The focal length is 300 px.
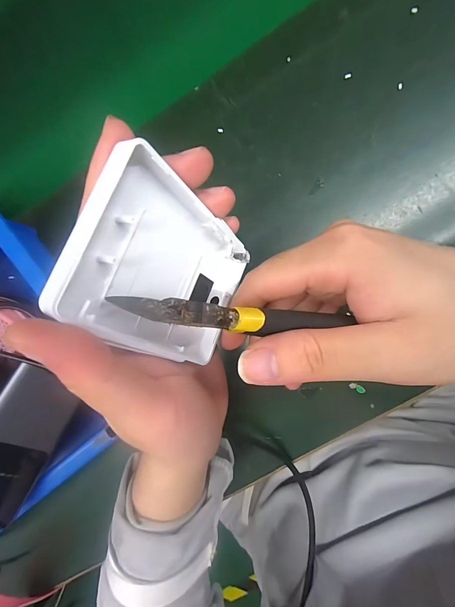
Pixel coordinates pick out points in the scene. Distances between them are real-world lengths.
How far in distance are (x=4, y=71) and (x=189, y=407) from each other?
4.290 feet

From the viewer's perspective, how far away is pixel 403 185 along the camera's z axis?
0.830 feet

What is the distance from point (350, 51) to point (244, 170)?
129mm

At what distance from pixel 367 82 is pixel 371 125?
35 millimetres

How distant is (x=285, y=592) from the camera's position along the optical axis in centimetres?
32.3

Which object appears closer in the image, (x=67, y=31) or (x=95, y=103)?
(x=67, y=31)

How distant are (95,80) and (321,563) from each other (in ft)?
4.838

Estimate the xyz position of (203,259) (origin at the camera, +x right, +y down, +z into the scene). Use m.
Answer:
(-0.012, -0.022, 0.153)

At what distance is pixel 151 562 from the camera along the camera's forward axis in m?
0.194

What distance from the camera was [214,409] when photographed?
14.6 cm

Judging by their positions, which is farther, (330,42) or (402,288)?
(330,42)

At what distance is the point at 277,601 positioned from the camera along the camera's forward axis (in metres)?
0.329

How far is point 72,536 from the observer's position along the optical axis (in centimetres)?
31.8

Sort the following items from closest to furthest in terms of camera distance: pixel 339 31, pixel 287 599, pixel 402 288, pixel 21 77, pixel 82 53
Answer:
pixel 402 288, pixel 339 31, pixel 287 599, pixel 21 77, pixel 82 53

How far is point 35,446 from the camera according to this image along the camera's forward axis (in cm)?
21.2

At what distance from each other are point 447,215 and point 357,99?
0.123 meters

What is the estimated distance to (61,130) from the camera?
3.720 ft

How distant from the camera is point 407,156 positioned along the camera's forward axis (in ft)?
0.832

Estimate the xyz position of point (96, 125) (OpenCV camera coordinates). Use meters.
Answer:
(-0.525, -0.714, 1.212)

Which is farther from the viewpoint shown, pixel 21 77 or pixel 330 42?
pixel 21 77

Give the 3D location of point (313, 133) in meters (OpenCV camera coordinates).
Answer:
(0.074, -0.147, 0.262)

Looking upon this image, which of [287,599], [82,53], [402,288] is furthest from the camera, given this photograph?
[82,53]

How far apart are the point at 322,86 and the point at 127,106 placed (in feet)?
3.990
